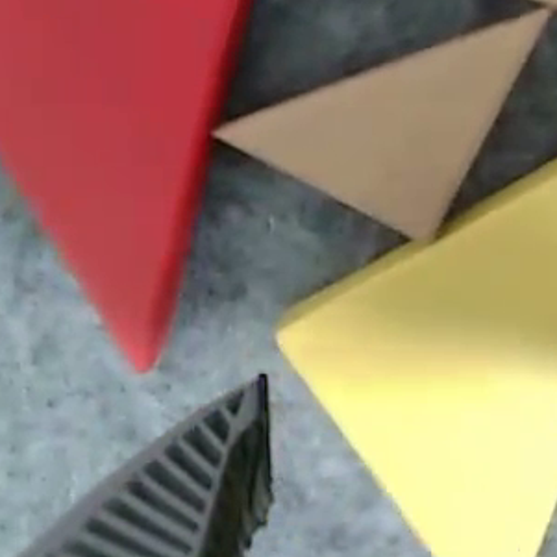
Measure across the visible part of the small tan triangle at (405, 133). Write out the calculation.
Actual span ≈ 2.5 cm
Edges: (379, 64), (440, 224)
Apparent span = √((440 − 379)² + (224 − 64)²) = 171 px
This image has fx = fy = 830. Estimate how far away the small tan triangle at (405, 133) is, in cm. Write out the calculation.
Depth = focal length × actual span / apparent span = 830 × 2.5 / 171 = 12.1 cm
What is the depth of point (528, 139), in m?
0.125
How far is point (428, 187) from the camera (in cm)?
12.3
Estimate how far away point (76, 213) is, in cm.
12.8
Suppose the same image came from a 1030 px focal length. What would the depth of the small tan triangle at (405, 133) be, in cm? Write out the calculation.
Depth = focal length × actual span / apparent span = 1030 × 2.5 / 171 = 15.1 cm
